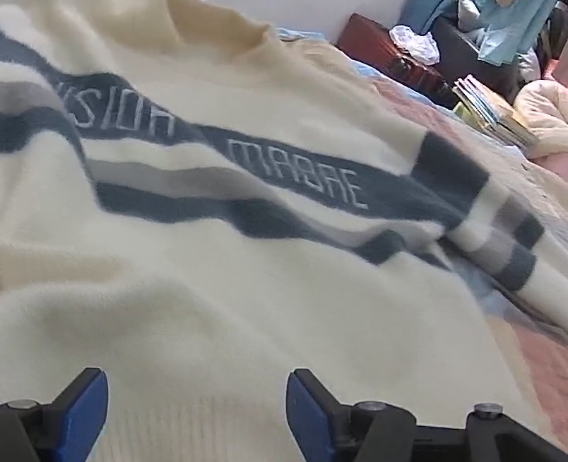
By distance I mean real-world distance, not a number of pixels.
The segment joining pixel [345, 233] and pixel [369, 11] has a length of 2.226 meters.
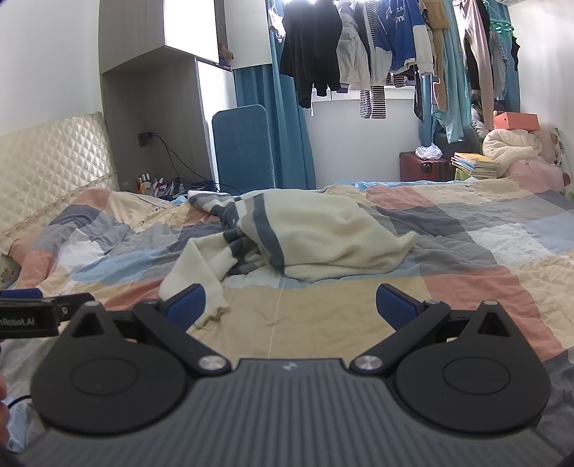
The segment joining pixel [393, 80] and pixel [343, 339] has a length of 1.756 meters.
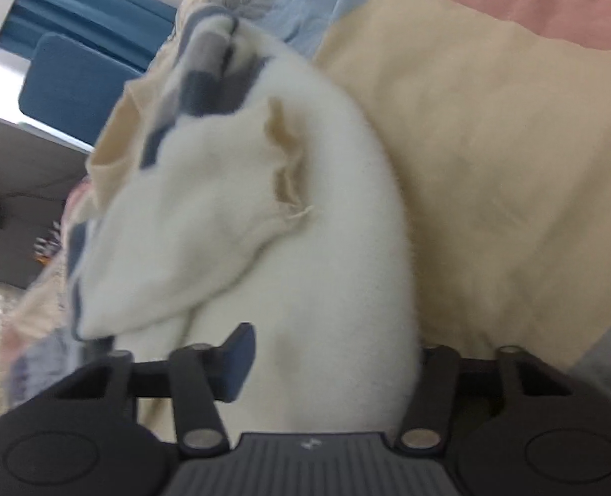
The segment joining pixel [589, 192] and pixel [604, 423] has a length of 0.073 meters.
